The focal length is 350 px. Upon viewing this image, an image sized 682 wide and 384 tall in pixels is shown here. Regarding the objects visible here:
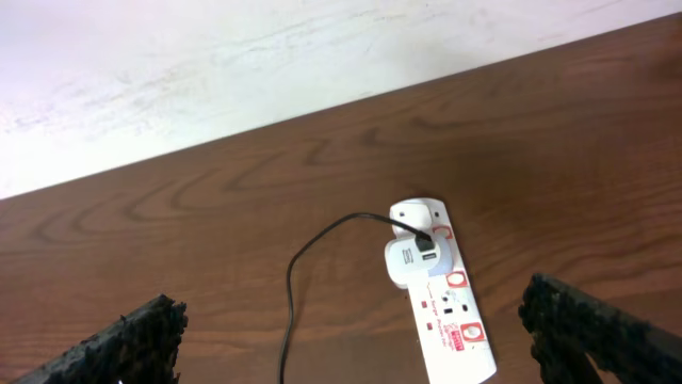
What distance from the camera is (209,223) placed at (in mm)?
527

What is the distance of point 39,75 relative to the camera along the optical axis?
465 mm

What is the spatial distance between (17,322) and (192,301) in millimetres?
314

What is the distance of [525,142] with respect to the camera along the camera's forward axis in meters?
0.450

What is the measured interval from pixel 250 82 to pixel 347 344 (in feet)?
1.253

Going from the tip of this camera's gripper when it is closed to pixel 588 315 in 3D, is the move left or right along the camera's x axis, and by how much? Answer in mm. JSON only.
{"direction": "right", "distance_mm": 53}

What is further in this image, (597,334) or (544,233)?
(544,233)

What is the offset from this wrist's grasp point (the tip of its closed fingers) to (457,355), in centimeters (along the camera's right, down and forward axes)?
(11.7, 12.6, 24.0)

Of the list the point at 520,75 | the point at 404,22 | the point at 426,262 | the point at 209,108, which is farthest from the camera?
the point at 209,108

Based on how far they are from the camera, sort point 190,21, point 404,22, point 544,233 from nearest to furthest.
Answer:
point 544,233 → point 190,21 → point 404,22

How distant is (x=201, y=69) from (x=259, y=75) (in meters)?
0.079

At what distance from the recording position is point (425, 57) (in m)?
0.506

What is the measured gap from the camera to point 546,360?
0.085 m

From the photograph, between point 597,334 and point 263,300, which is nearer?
point 597,334

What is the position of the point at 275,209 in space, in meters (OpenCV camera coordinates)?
(-0.091, 0.028, 0.507)

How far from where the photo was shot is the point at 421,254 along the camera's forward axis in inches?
14.09

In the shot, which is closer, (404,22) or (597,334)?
(597,334)

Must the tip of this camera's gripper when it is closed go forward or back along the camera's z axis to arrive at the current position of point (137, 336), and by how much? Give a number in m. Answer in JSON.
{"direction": "back", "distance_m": 0.017}

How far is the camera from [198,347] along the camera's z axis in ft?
1.439

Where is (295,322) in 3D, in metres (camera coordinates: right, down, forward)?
(-0.051, 0.161, 0.420)

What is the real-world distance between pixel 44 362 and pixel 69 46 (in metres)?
0.438

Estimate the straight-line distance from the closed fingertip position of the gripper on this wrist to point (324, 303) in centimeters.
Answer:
34.3

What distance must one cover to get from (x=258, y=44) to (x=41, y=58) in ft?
0.920

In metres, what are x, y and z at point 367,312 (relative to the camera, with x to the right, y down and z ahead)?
(0.034, 0.142, 0.403)

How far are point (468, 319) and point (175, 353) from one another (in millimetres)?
321

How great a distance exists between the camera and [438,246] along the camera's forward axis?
0.356 metres

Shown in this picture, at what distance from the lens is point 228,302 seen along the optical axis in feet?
1.499
